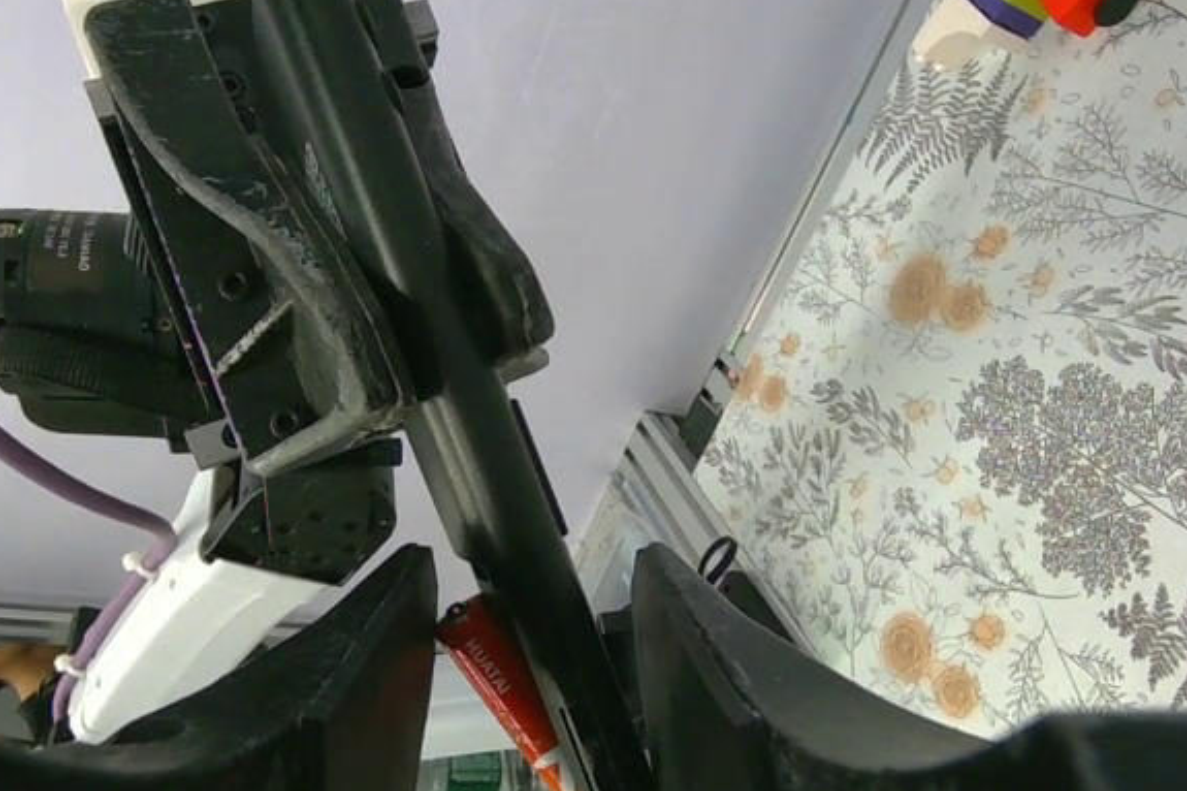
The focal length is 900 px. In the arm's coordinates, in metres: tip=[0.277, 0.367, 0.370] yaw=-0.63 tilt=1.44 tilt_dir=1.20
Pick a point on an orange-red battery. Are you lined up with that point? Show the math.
Orange-red battery: pixel (479, 643)
Going straight down, the gripper lands: right of the image
Offset right in the image ≈ 0.005 m, ignoring height (the point only appears left of the landing spot because of the viewpoint)
Offset up in the image ≈ -0.016 m
Image right, in the arm's axes = (cos(yaw), sin(yaw)) = (cos(-0.63), sin(-0.63)) = (0.808, -0.589)
Image up, in the arm's axes = (-sin(yaw), cos(yaw)) = (0.589, 0.808)
Move = offset right · image right + offset up · image up = 0.005 · (0.808, -0.589) + (-0.016) · (0.589, 0.808) = (-0.005, -0.016) m
Target = tip + move = (0.277, 0.367) + (-0.005, -0.016) = (0.272, 0.351) m
Distance to move = √((-0.005)² + (-0.016)²) = 0.017 m
Lined up (within 0.02 m)? 0.017 < 0.02, so yes
